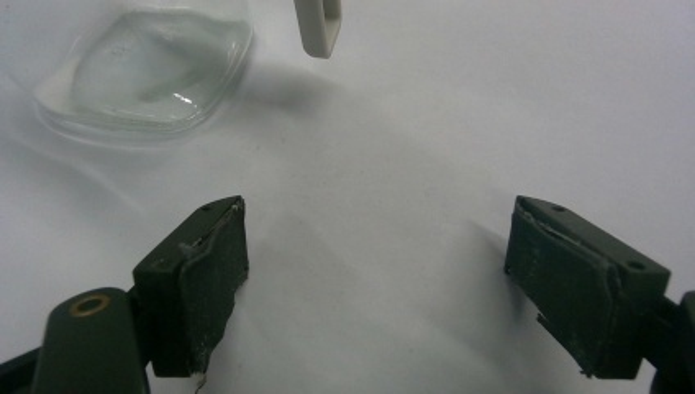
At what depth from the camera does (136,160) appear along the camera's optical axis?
4.88 inches

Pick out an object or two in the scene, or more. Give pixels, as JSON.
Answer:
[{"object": "clear glass jar", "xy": [148, 63]}]

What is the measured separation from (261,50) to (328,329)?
0.115 meters

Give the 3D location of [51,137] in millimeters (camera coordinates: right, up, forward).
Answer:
(-107, 22, 128)

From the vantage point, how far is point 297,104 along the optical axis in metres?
0.136

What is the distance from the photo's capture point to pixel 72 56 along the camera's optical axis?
148 millimetres

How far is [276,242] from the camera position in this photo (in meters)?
0.111

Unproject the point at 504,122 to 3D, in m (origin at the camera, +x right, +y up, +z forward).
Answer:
(0.058, 0.028, 0.132)

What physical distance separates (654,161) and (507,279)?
7.9 cm

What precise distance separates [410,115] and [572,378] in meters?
0.094

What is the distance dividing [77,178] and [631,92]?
207 mm

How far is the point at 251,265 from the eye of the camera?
0.102 m

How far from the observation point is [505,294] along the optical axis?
96 millimetres

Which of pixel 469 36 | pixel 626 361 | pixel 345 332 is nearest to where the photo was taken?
pixel 626 361

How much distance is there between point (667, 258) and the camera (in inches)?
4.24

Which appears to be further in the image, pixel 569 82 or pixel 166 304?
pixel 569 82

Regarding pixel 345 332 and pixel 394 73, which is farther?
pixel 394 73

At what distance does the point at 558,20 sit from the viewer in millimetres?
160
